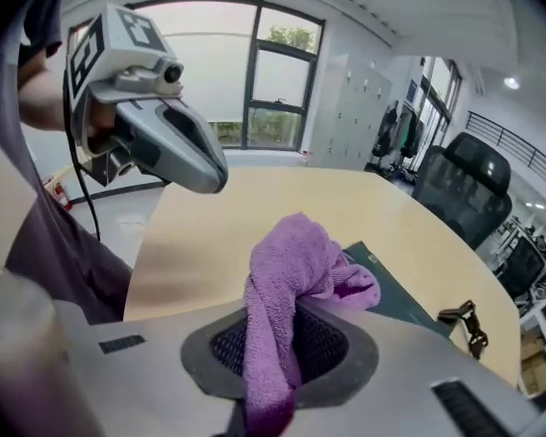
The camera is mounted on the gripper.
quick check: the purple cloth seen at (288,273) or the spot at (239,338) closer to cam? The spot at (239,338)
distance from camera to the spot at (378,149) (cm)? About 232.6 centimetres
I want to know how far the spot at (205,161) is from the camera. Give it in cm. About 11.8 centimetres
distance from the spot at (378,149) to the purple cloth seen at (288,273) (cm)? About 327.7 centimetres
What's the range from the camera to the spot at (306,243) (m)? About 0.104 metres
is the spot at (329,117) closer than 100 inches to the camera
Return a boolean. True
